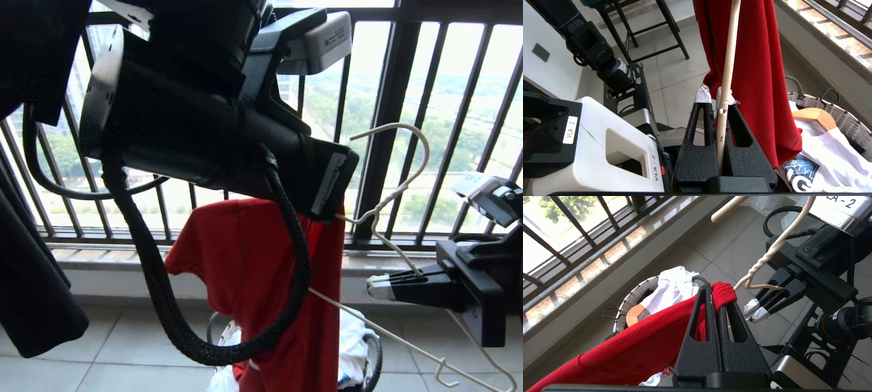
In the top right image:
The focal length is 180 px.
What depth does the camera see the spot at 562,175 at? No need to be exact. 8 inches
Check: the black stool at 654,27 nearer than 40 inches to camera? nope
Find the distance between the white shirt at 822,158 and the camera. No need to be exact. 17 inches
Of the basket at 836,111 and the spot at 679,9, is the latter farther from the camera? yep
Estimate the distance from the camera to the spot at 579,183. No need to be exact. 8 inches
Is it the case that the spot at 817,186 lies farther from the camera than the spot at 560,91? nope
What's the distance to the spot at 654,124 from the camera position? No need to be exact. 20 inches
